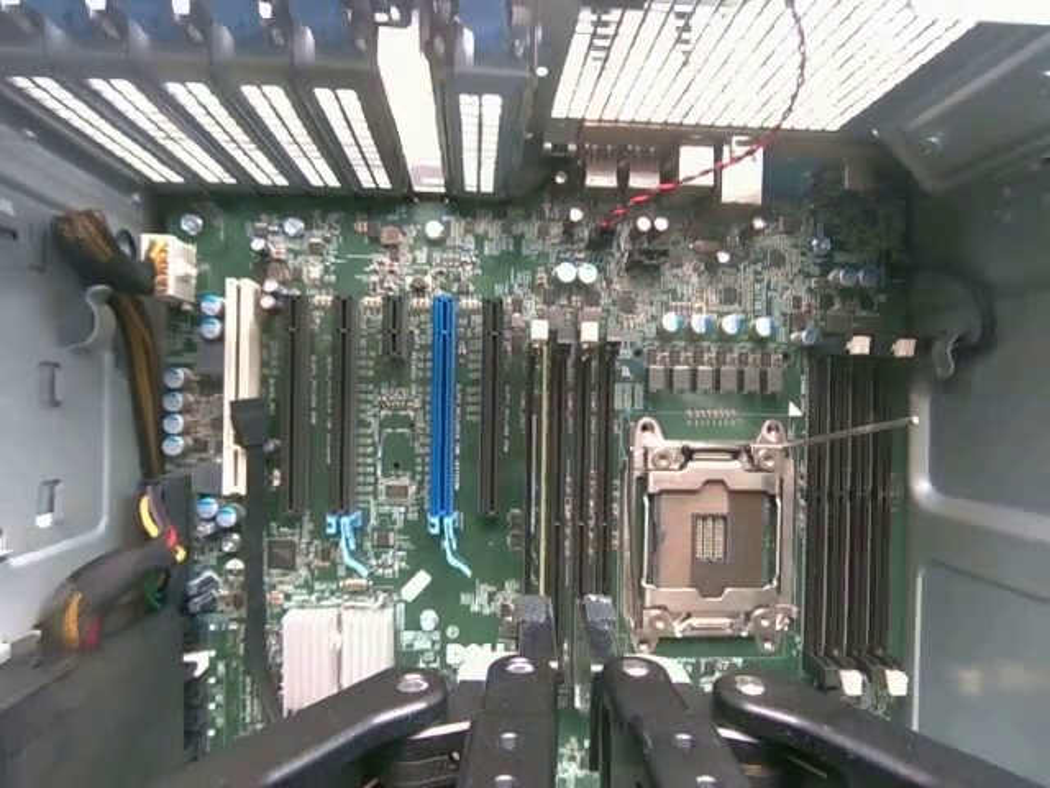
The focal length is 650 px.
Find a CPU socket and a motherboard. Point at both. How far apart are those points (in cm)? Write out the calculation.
CPU socket: pixel (709, 508), depth: about 27.9 cm
Motherboard: pixel (530, 398), depth: about 27.5 cm
Difference in the image plane: about 9.1 cm
Depth difference = 27.9 - 27.5 = 0.4 cm
Distance = sqrt(difference in the image plane^2 + depth difference^2) = sqrt(9.1^2 + 0.4^2) = 9.1 cm
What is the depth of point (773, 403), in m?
0.284
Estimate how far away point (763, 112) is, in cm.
23.3
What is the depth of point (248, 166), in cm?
23.8
